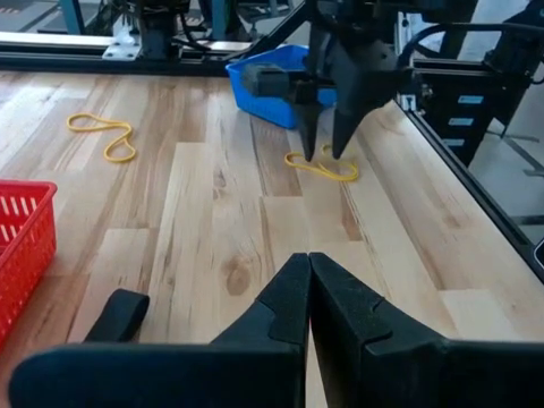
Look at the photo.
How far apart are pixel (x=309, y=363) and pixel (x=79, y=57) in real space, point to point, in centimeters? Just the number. 56.7
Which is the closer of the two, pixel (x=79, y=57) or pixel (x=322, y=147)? pixel (x=322, y=147)
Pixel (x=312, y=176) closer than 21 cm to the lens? No
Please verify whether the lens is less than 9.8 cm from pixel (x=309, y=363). No
